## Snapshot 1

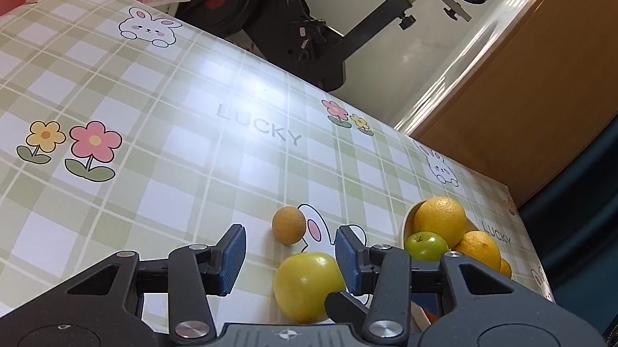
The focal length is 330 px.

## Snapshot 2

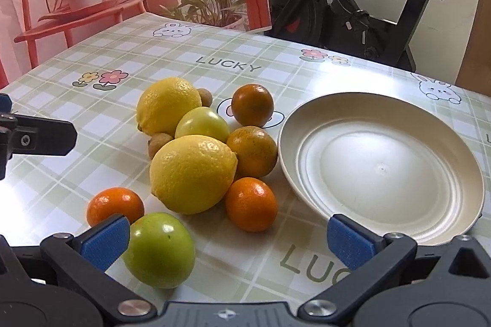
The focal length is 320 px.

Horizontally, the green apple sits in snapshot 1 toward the right.
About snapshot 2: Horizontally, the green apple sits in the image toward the left.
